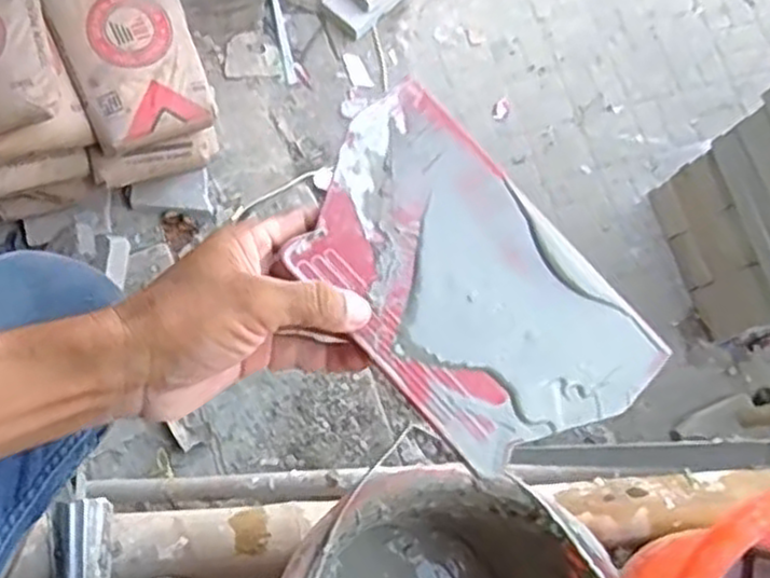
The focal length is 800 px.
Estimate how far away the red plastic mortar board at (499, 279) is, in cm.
44.1
